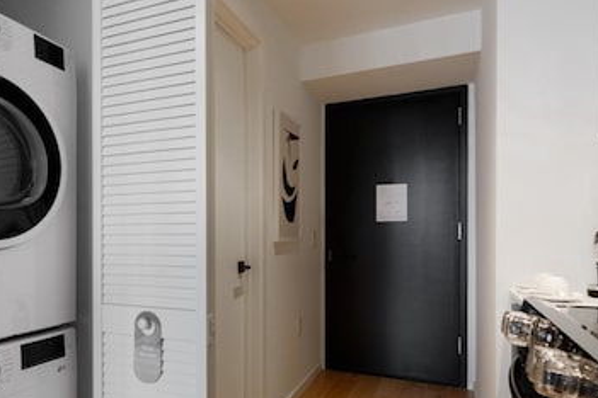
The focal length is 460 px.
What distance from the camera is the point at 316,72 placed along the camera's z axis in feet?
10.5

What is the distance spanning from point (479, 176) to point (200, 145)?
6.56 feet

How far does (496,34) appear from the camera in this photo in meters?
1.96

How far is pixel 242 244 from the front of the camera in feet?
7.74

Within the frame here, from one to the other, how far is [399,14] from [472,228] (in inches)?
58.1

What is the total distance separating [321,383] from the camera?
3.25m

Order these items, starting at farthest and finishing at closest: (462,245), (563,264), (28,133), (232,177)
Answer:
(462,245) > (232,177) > (563,264) > (28,133)

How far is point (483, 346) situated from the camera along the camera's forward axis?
7.80 ft

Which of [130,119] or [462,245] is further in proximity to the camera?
[462,245]

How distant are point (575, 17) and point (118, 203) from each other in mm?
1740

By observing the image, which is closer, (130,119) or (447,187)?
(130,119)

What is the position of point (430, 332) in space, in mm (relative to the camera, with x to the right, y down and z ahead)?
(907, 970, 3391)

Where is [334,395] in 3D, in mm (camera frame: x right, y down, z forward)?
(222, 1320, 3021)

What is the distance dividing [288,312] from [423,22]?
1939mm

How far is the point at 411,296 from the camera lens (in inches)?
136

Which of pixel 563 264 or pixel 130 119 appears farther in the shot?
pixel 563 264

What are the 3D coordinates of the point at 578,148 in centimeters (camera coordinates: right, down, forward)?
(98, -17, 186)

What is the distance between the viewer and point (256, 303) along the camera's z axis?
7.91 feet

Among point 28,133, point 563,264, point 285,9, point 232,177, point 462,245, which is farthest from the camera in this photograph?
point 462,245

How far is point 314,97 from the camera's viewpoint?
3.54 m

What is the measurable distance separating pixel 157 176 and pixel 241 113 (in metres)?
1.38

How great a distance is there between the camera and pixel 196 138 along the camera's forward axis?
1.10 m

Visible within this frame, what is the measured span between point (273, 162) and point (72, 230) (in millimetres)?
1474
